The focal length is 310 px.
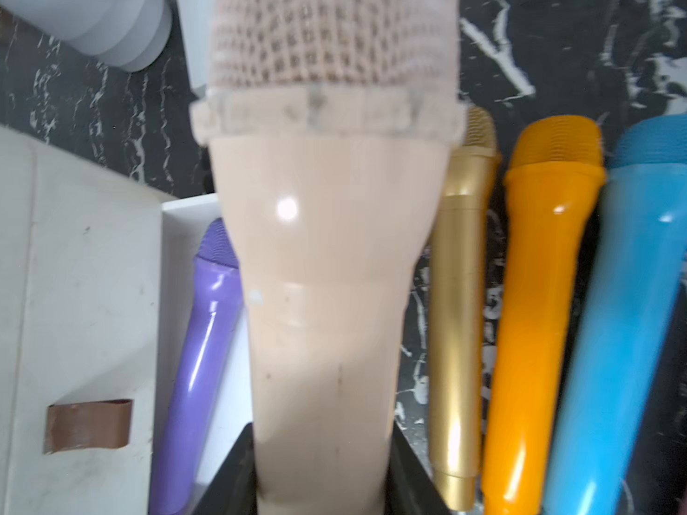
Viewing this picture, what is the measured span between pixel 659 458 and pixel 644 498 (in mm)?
23

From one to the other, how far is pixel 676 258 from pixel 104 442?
1.002 feet

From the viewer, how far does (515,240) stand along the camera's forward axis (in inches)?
7.73

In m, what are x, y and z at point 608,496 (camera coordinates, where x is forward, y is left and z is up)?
(0.175, -0.140, -0.118)

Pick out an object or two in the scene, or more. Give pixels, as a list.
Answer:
- beige microphone [324, 246]

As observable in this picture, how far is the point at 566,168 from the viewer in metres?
0.182

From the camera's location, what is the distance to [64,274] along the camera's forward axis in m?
0.148

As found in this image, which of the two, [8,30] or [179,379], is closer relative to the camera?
[179,379]

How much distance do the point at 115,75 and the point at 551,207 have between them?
17.97 inches

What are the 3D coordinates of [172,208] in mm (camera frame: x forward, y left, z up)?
(210, 120, 32)

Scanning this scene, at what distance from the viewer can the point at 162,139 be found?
12.69 inches

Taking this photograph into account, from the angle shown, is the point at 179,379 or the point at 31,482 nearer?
the point at 31,482

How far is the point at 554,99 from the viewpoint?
230 mm

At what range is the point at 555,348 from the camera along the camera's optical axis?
0.188 m

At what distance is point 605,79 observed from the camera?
0.223 meters

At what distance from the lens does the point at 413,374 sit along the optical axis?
0.233 m

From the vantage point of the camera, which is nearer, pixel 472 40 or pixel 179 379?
pixel 179 379

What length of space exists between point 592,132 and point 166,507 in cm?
36.9
